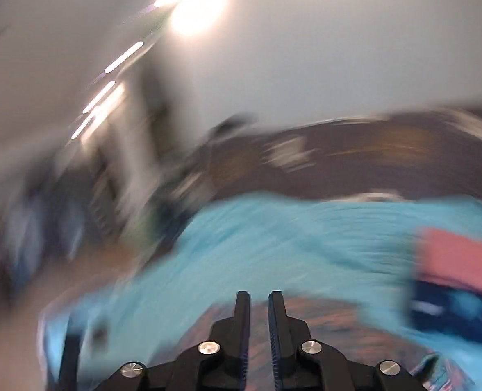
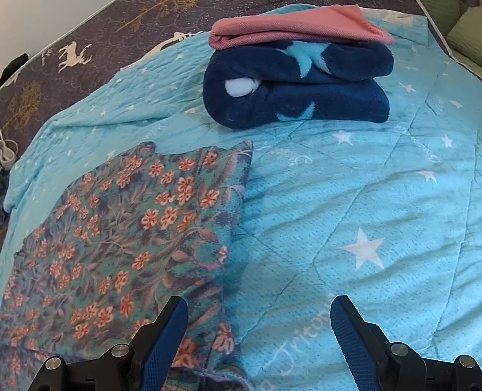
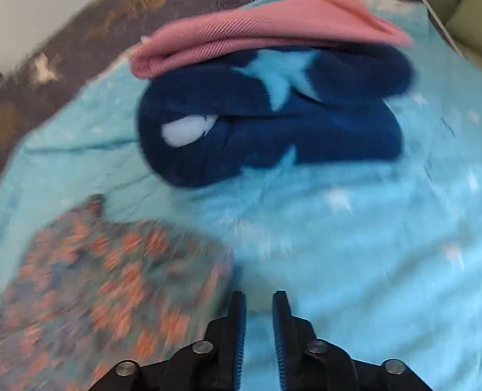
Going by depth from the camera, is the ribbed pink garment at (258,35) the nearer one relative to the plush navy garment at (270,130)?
Yep.

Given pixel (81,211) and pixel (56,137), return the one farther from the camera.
Pixel (56,137).

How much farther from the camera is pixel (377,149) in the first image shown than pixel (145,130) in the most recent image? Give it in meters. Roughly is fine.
0.8 metres.

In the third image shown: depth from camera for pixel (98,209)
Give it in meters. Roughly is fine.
0.2 metres.

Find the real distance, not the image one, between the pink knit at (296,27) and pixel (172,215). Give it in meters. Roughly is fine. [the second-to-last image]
0.2 metres.

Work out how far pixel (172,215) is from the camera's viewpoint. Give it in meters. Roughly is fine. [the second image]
0.2 metres.

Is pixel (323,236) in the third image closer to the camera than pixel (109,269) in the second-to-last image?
Yep.

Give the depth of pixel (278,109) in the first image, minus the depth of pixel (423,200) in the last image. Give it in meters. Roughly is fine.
1.3 metres.

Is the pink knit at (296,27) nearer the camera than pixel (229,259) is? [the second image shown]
Nope.

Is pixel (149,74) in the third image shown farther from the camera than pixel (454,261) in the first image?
Nope.

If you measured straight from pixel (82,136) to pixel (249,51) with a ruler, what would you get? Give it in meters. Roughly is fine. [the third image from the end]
2.7 metres.

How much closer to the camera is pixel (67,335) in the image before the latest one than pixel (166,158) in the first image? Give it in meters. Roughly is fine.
3.2 metres.

